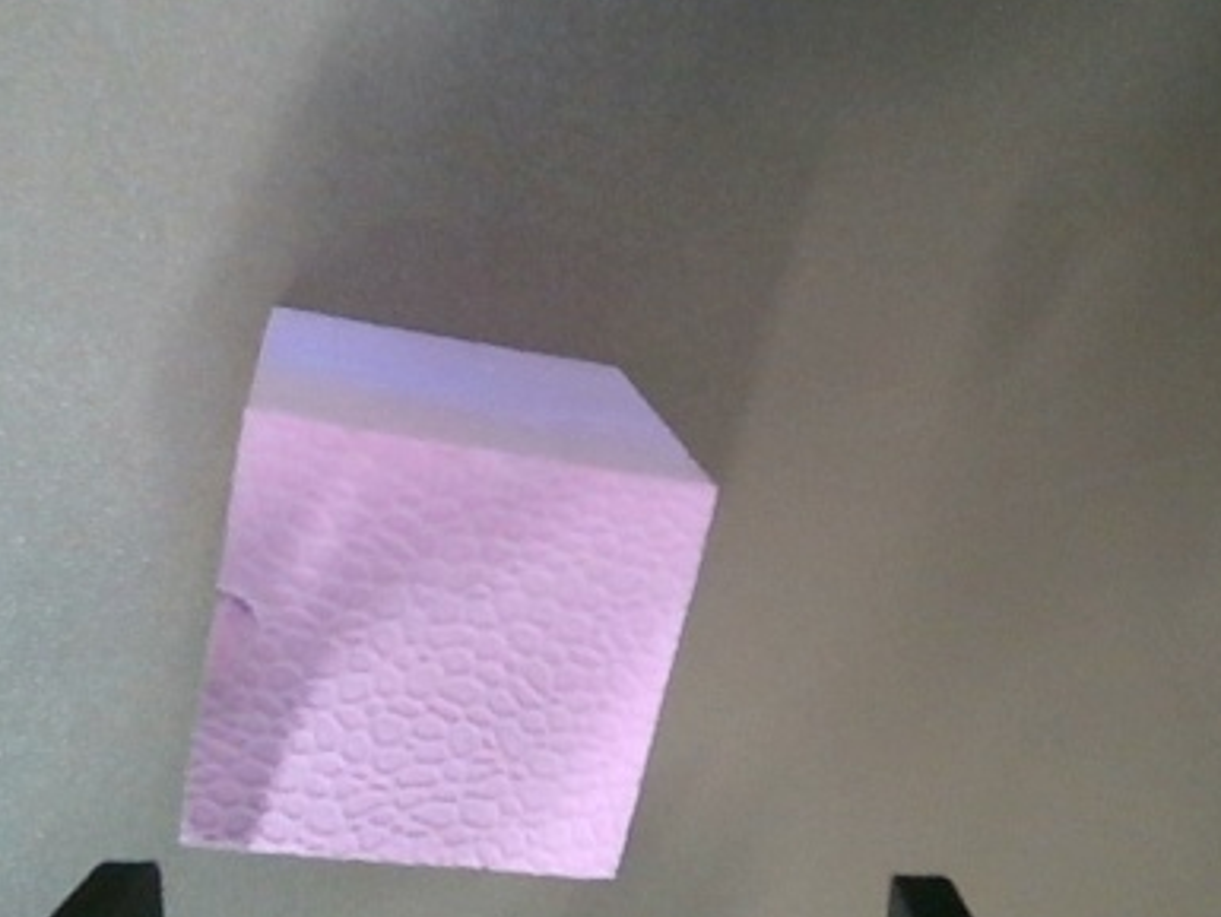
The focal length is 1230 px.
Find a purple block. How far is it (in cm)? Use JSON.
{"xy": [464, 521], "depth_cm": 15.2}
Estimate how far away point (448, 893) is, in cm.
24.0
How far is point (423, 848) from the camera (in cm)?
16.5
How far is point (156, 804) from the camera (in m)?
0.22
